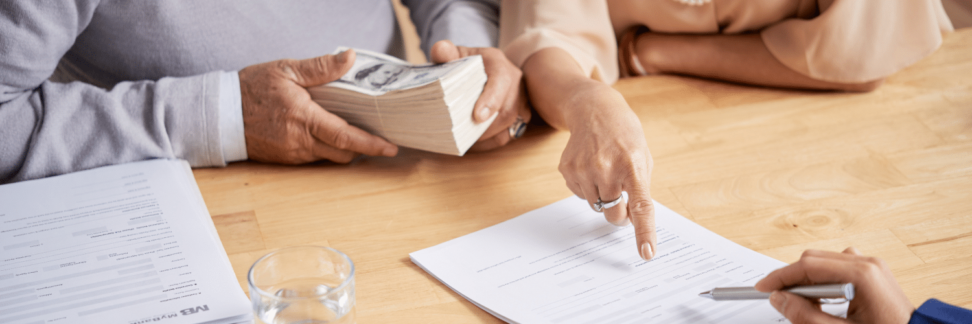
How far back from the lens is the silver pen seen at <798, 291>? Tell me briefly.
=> Roughly 711 mm from the viewpoint.
